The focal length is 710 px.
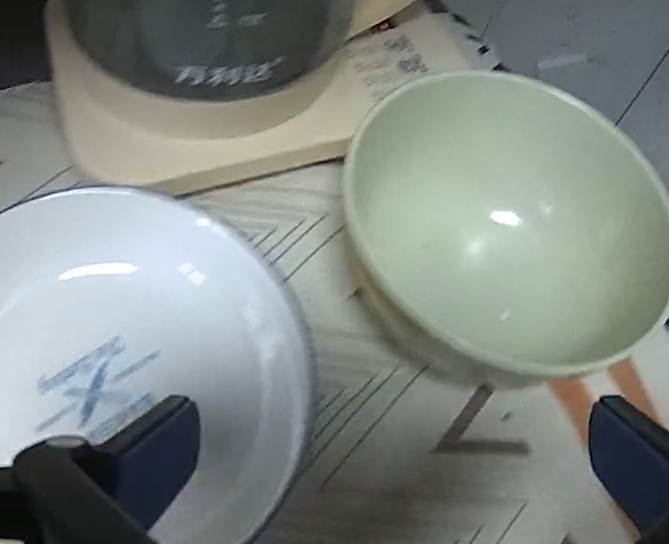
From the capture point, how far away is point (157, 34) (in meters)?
0.28

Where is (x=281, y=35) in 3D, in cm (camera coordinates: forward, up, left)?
(29.1, 10.0, 2.4)

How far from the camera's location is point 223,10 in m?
0.27

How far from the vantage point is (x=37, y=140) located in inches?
13.73

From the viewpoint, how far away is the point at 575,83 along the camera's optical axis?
35.22 inches

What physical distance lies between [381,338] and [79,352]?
0.452 ft

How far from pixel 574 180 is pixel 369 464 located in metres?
0.17

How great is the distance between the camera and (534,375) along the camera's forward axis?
0.827ft

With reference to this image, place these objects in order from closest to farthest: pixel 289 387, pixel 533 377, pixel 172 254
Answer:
pixel 533 377 < pixel 289 387 < pixel 172 254

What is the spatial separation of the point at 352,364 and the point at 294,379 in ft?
0.15

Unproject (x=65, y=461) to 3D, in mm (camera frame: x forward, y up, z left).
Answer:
(93, -27, 38)

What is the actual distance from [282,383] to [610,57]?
2.548 ft

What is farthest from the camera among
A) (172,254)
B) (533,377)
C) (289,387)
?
(172,254)

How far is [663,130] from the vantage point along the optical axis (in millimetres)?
993

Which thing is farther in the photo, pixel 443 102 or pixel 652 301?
pixel 443 102

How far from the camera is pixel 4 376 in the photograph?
28.4cm

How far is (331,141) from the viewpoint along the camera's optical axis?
35.7 cm

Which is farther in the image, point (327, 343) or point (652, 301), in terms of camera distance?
point (327, 343)

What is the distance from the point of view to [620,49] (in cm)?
86.9

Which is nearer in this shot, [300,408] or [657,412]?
[300,408]

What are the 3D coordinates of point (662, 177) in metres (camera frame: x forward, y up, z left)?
(1.024, 0.146, -0.513)

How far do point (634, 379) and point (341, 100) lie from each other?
8.32 inches

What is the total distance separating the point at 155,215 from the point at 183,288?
0.114ft
